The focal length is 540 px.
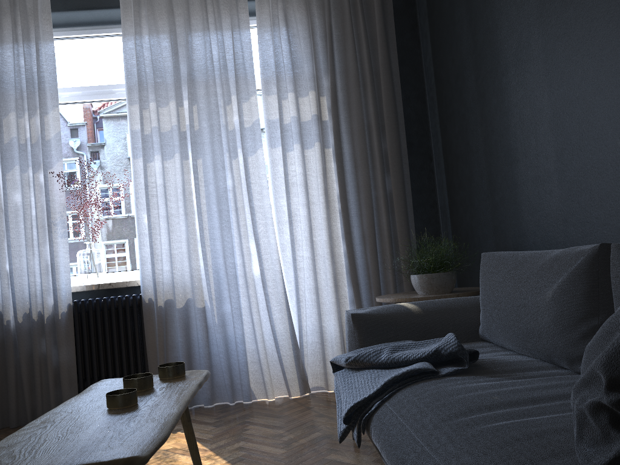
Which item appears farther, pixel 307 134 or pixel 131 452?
pixel 307 134

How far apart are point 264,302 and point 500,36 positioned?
2045 millimetres

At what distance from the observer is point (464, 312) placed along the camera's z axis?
2374 millimetres

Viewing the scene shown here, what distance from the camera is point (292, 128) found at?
3578 mm

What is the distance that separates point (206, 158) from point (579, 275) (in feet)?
8.28

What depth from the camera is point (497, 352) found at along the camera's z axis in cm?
204

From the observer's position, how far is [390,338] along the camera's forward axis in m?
2.34

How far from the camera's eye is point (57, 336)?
3.35 metres

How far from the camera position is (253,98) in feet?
11.7

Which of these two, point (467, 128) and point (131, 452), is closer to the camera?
point (131, 452)

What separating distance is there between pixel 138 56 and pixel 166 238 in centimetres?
120

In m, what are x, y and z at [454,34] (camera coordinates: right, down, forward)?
(0.87, -1.24, 3.23)

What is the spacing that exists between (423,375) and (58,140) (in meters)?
2.87

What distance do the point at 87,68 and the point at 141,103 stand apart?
0.77 m

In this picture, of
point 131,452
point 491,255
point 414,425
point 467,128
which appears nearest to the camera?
point 131,452

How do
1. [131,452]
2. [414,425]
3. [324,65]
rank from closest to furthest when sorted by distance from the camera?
[131,452], [414,425], [324,65]

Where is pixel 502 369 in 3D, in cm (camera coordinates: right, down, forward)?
(62, 41, 172)

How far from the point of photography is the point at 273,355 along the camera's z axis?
346 cm

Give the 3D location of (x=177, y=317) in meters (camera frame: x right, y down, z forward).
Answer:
(-0.84, 0.49, 3.41)

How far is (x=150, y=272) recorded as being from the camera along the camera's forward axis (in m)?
3.45

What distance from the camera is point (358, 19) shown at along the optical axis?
143 inches

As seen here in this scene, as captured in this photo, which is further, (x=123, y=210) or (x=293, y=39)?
(x=123, y=210)

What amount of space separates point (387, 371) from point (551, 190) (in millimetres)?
1095
